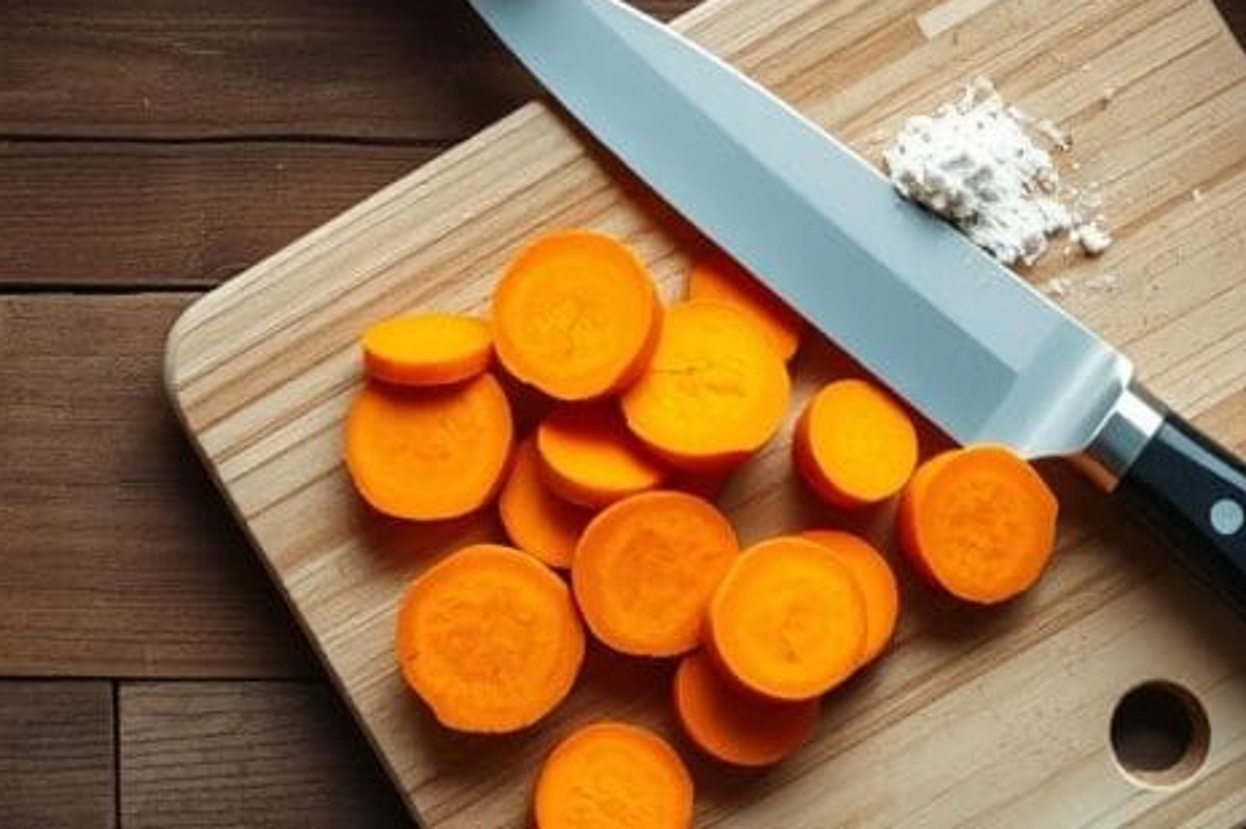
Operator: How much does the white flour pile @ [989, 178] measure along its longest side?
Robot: 56 mm
